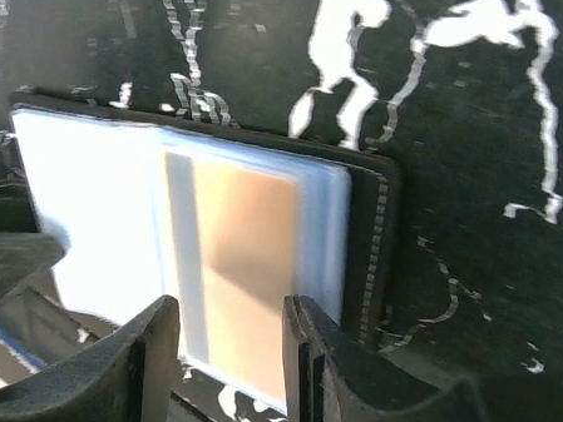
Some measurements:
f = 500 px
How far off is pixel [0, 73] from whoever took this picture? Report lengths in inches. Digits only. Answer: 7.8
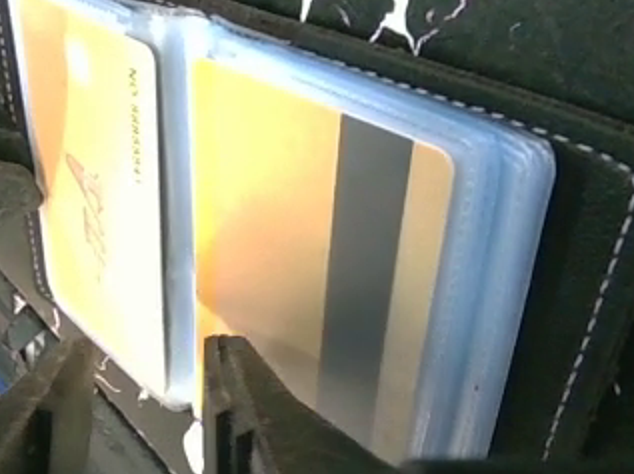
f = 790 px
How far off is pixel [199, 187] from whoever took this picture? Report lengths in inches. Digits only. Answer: 5.8
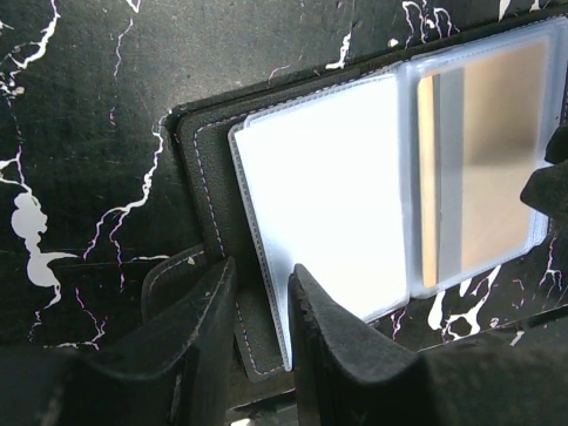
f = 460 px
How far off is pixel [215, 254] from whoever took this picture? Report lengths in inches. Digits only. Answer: 5.7
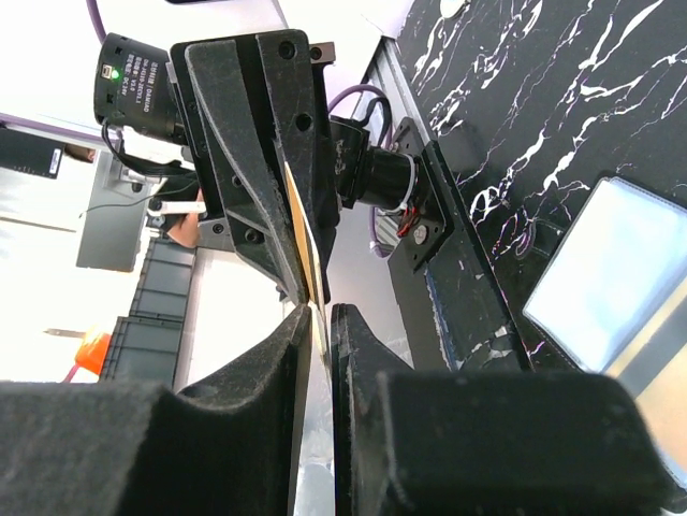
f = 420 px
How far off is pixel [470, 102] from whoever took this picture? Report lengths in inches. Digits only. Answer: 15.6
